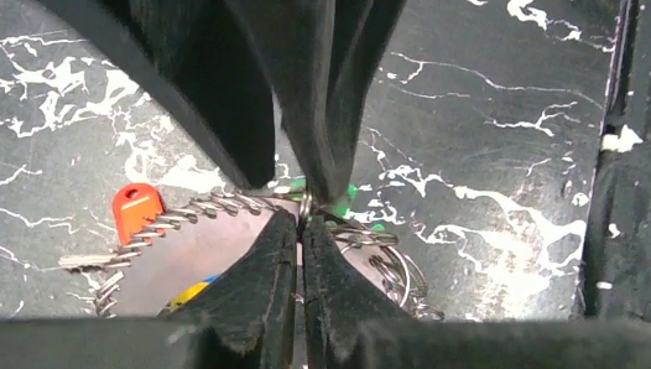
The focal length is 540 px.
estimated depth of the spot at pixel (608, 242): 241mm
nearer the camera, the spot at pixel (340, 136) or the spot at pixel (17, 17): The spot at pixel (340, 136)
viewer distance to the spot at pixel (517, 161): 253mm
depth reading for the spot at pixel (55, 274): 246mm
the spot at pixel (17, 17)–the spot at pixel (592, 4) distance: 321mm
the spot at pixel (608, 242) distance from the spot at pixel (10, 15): 339mm
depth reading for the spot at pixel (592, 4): 282mm
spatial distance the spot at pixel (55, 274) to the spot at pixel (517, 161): 222mm
